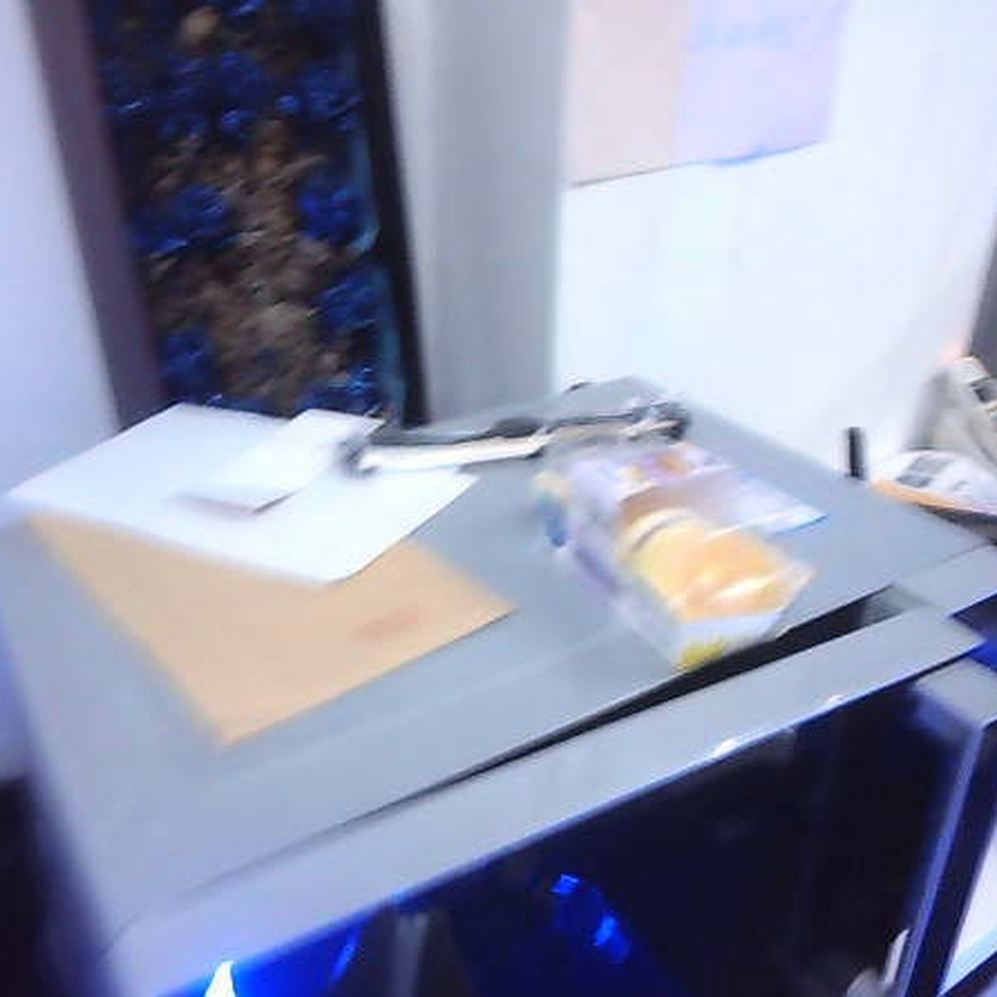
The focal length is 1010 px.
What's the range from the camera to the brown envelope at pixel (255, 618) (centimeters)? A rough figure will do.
45cm
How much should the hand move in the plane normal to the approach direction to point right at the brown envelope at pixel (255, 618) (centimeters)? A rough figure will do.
left 11cm, then down 18cm
